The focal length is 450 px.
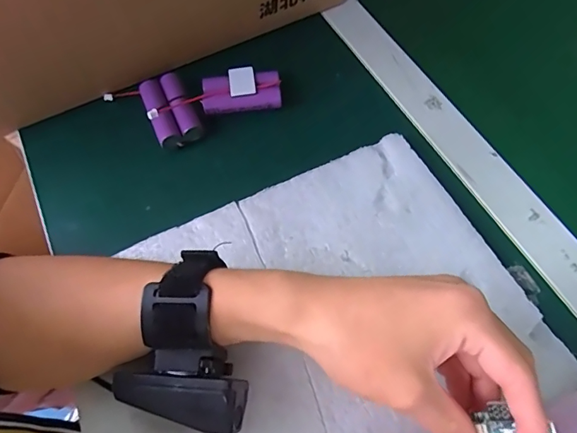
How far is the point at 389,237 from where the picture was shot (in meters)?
0.316

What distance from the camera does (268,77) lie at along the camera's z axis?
386mm

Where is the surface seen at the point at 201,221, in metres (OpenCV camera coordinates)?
(-0.063, 0.003, 0.331)

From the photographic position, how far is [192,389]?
0.783ft

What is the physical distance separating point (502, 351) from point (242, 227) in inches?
7.33

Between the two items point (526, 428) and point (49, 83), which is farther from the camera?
point (49, 83)

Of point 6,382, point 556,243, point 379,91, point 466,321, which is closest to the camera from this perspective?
point 466,321

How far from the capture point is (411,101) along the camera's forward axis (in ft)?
1.284

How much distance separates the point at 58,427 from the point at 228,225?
28.0 cm

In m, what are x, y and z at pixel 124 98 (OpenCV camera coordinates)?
(-0.146, -0.105, 0.402)

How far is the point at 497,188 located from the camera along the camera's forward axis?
1.140 feet

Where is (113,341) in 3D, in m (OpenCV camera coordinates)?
(-0.092, 0.066, 0.238)

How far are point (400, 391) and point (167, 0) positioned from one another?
0.324m

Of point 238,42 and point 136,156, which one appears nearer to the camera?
point 136,156

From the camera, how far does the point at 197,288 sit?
0.758 feet

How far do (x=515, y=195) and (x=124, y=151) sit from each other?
30.9 centimetres

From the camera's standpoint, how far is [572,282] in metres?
0.311

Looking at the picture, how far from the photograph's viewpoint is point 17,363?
0.251 m

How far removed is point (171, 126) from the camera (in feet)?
1.190

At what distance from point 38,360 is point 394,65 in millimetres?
357

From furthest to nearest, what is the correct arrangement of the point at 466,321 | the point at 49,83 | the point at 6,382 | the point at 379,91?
the point at 379,91 → the point at 49,83 → the point at 6,382 → the point at 466,321

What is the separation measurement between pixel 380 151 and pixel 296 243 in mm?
102

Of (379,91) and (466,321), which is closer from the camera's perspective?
(466,321)
